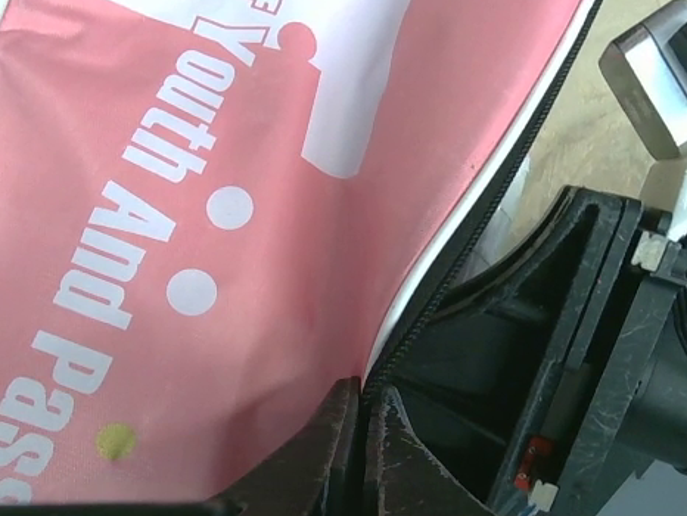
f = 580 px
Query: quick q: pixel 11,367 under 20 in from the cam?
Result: Yes.
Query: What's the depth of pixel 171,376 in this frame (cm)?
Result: 16.2 cm.
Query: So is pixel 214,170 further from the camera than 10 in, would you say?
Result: No.
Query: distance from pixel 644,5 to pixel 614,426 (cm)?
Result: 28.6 cm.
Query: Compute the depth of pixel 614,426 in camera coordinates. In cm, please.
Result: 15.1 cm.
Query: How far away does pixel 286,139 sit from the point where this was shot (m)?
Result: 0.172 m.
